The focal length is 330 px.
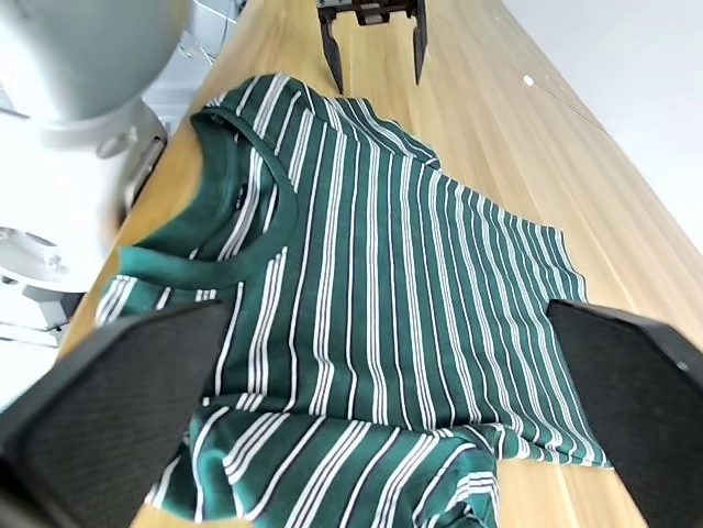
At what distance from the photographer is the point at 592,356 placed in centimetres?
7.5

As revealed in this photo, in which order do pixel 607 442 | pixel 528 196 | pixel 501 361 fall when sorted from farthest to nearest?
pixel 528 196, pixel 501 361, pixel 607 442

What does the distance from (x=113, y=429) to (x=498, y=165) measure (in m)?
0.549

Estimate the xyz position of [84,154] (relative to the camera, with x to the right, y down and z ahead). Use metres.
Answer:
(-0.139, -0.064, 0.167)

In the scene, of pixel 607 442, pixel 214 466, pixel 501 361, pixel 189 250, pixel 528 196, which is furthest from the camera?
pixel 528 196

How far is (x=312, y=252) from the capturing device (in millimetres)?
250

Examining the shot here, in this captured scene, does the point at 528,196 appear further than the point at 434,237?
Yes

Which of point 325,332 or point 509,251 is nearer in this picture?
point 325,332

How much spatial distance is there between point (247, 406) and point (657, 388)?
16.0cm

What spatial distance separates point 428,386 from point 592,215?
52.4 centimetres

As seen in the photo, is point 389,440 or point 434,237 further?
point 434,237

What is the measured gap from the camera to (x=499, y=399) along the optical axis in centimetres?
25.5

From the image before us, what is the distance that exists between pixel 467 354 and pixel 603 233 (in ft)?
1.454

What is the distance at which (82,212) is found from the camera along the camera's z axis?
0.597ft

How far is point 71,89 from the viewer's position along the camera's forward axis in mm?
119

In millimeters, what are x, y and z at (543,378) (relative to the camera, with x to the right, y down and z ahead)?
(158, 84, 292)

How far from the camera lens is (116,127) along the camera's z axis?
176 millimetres

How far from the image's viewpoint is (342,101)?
373mm

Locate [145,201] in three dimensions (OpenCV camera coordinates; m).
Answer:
(-0.134, -0.050, 0.206)

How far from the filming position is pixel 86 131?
6.37 inches

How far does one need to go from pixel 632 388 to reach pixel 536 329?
0.953 ft

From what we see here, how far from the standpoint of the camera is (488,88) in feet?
2.234

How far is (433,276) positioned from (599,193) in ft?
1.807
